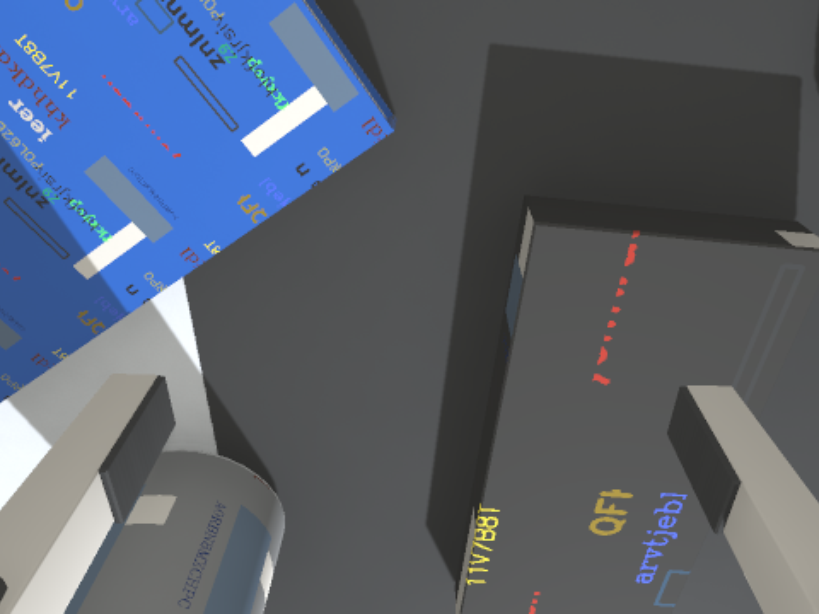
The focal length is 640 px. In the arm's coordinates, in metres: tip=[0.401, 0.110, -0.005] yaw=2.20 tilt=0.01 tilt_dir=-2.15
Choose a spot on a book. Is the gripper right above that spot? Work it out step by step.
Book: at (87, 166)
Going straight down, the gripper lands at: (427, 239)
Error right in the image ≈ -0.100 m
Error up in the image ≈ 0.027 m
Image right, in the arm's axes = (cos(yaw), sin(yaw)) = (cos(2.20), sin(2.20)) = (-0.589, 0.808)
Image up, in the arm's axes = (-sin(yaw), cos(yaw)) = (-0.808, -0.589)
Move = error right · image right + error up · image up = -0.100 · (-0.589, 0.808) + 0.027 · (-0.808, -0.589) = (0.037, -0.097) m
New position = tip + move = (0.401, 0.110) + (0.037, -0.097) = (0.438, 0.013) m
Distance to move = √(0.037² + (-0.097)²) = 0.104 m
Lined up (within 0.02 m)? 0.104 ≥ 0.02, so no
